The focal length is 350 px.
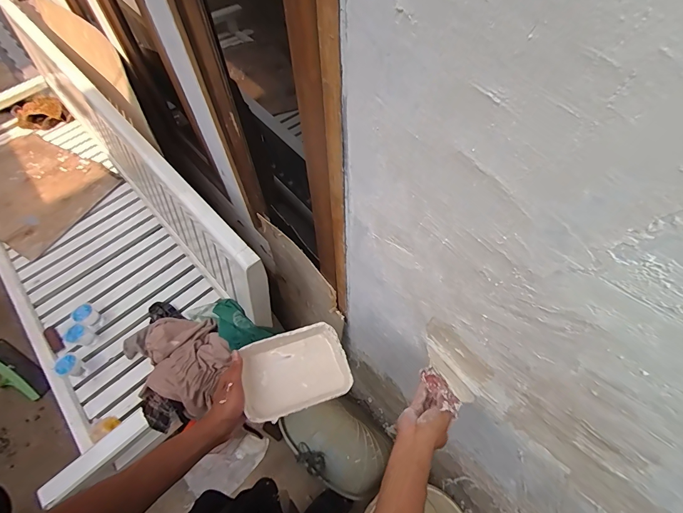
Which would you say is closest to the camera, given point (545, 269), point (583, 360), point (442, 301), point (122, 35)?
point (545, 269)

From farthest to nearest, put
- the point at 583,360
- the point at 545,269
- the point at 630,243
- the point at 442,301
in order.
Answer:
the point at 442,301, the point at 583,360, the point at 545,269, the point at 630,243

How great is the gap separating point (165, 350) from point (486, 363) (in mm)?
947

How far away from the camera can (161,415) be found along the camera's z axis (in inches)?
39.07

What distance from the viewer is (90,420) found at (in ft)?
3.733

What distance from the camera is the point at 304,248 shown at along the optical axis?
1.004 meters

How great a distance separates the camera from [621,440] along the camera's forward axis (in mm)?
415

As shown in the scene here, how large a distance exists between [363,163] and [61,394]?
4.416 feet

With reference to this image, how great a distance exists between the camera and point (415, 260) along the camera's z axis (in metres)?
0.532

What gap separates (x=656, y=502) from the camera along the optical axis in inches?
17.26

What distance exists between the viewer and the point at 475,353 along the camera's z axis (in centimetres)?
56.2

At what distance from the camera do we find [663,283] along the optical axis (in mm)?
265

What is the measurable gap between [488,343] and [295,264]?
0.747 m

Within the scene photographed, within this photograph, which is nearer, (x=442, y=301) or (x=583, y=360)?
(x=583, y=360)

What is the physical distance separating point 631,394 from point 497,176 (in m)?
0.259

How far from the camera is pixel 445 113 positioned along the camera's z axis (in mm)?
326

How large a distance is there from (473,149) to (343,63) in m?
0.175

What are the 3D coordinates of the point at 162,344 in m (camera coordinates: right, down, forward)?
(-0.559, 0.274, 1.105)

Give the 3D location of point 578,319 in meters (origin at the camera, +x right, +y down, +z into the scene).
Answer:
(0.234, 0.062, 0.349)

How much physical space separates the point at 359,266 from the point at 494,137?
0.441m

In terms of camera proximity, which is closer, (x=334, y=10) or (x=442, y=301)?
(x=334, y=10)

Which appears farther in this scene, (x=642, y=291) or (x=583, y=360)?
(x=583, y=360)

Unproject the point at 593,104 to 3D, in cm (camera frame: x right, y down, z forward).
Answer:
(16.3, -9.8, 22.8)
